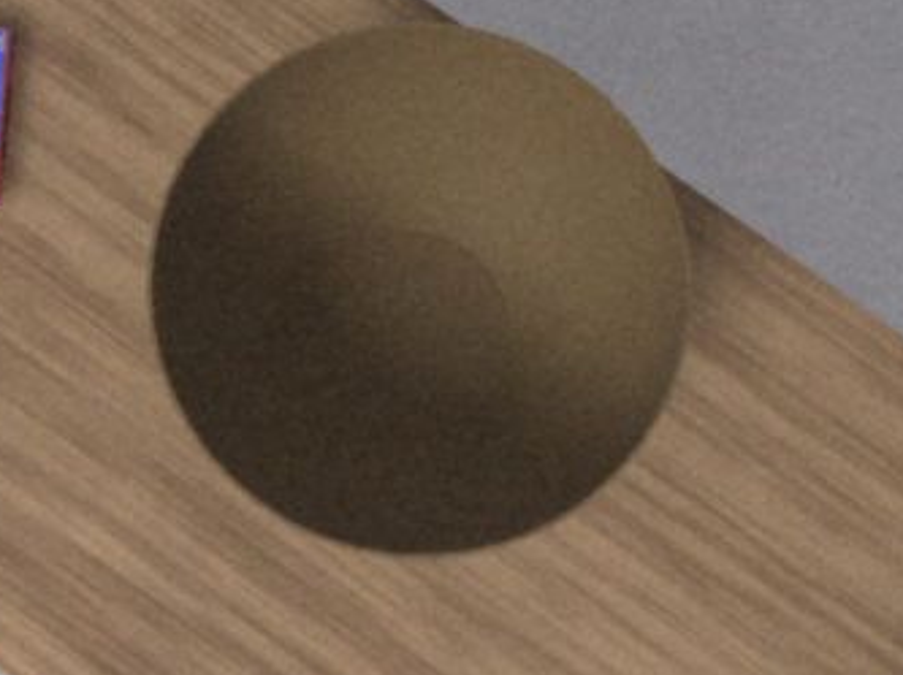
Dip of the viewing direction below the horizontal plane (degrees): 80
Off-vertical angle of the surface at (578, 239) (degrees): 35
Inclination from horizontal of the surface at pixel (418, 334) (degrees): 0
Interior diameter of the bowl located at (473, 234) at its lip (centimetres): 11.2
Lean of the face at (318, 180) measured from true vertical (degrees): 39
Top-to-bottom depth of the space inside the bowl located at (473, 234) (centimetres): 5.7
